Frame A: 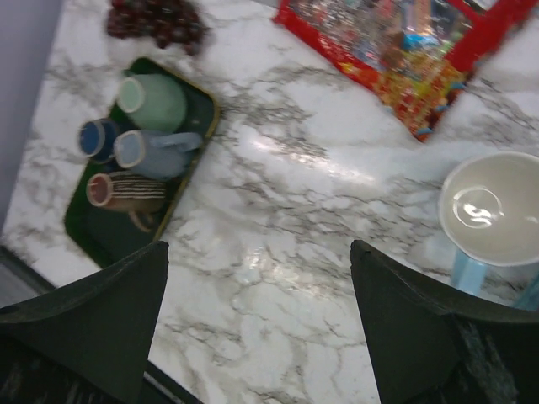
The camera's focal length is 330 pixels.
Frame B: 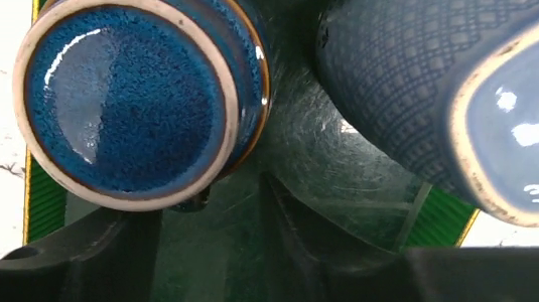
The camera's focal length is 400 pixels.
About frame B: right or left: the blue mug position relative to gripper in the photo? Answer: Left.
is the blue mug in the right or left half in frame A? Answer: Left.
